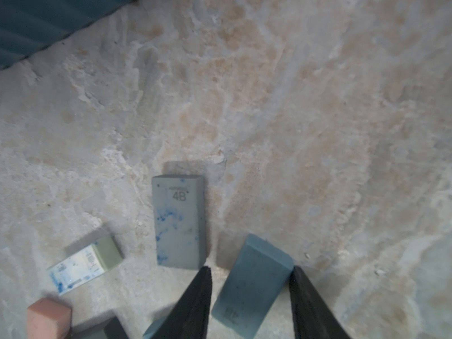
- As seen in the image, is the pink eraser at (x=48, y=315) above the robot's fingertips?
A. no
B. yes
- A
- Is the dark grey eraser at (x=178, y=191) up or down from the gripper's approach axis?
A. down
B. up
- B
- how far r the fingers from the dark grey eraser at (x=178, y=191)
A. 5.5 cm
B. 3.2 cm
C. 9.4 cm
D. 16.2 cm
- A
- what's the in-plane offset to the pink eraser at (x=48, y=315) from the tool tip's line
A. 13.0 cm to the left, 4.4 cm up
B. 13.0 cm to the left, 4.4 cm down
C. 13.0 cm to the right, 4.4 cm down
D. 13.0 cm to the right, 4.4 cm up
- B
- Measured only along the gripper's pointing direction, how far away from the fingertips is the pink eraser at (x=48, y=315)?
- 0.6 cm.
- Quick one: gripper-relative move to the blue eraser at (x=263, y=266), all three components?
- 0.5 cm to the right, 0.9 cm up, 0.1 cm back.
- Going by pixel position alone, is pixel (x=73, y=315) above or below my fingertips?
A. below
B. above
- A
